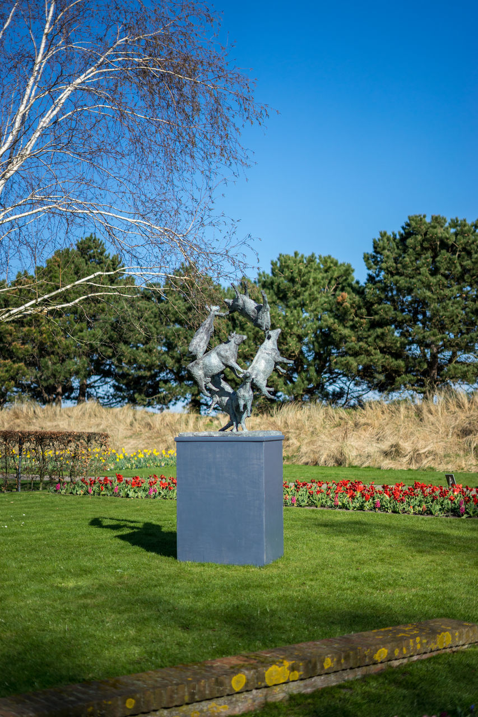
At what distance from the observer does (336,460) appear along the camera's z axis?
15.8 m

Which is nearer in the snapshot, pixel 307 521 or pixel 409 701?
pixel 409 701

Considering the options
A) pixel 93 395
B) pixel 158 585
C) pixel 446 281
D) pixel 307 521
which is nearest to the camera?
pixel 158 585

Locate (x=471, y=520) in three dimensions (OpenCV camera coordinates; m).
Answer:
(3.27, 2.28, 8.65)

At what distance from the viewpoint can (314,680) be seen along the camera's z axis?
3160 millimetres

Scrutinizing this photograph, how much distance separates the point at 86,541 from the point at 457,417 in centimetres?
1169

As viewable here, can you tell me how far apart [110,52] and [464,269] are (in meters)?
19.0

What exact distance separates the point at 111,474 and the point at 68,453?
208 centimetres

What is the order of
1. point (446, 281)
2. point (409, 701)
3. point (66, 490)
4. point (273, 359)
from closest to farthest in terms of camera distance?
point (409, 701), point (273, 359), point (66, 490), point (446, 281)

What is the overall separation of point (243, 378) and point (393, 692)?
3.54 m

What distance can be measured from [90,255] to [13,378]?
7.11 m

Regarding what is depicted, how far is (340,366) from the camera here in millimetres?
24719

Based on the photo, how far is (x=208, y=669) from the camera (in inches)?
117

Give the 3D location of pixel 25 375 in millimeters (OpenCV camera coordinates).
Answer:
(-9851, 789, 28406)

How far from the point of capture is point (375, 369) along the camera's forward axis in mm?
25359

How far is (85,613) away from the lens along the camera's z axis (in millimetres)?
4371

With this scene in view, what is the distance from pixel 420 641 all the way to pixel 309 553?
3017 mm

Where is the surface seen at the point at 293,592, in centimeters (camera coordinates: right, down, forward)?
(43, 187, 490)

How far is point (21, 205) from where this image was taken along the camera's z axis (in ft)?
28.3

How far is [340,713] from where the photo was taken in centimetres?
291

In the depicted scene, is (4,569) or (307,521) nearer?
(4,569)

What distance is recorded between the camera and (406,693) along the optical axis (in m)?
3.12

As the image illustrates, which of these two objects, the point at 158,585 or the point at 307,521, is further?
the point at 307,521
